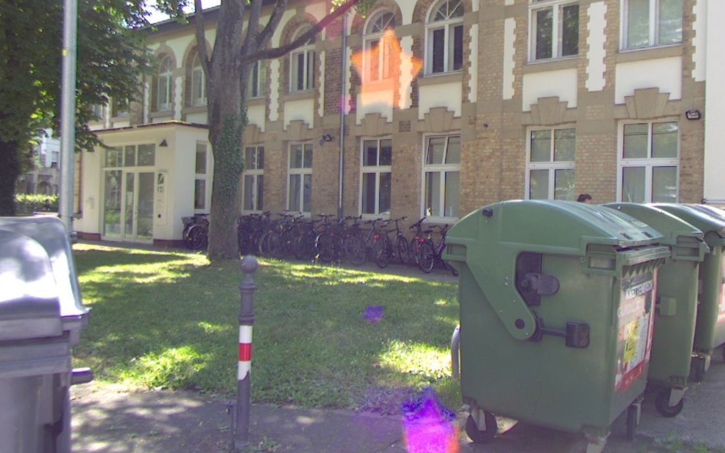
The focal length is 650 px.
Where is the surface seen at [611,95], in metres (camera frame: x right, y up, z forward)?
(5.26, 2.67, 13.80)

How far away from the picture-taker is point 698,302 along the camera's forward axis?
5174 mm

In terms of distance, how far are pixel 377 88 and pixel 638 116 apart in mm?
6878

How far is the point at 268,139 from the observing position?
20.3 metres

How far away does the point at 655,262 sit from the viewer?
13.1 feet

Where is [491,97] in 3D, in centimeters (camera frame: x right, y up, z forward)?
(304, 295, 1543)

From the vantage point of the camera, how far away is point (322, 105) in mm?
18869

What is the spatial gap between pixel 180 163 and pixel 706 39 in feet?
47.7

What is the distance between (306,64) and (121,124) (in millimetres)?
9939

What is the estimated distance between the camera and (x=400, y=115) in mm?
17192

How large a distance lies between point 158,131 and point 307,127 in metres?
4.92

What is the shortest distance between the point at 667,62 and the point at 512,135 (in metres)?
3.57

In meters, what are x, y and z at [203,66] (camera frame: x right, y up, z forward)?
(-3.39, 3.28, 13.81)

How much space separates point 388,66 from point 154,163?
26.8 feet

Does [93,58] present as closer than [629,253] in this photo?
No

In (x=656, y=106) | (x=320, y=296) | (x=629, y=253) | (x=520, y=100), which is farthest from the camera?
(x=520, y=100)

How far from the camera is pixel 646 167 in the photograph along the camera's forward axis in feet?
45.7

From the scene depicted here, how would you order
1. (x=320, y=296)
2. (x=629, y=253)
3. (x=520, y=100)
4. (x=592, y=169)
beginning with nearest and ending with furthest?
(x=629, y=253) → (x=320, y=296) → (x=592, y=169) → (x=520, y=100)

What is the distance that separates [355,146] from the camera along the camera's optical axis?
18.2 meters

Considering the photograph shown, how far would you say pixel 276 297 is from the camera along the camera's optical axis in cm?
855

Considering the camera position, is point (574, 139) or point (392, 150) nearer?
point (574, 139)

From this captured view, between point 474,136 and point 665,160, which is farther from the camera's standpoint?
point 474,136

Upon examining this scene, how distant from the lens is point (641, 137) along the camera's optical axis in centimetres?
1417
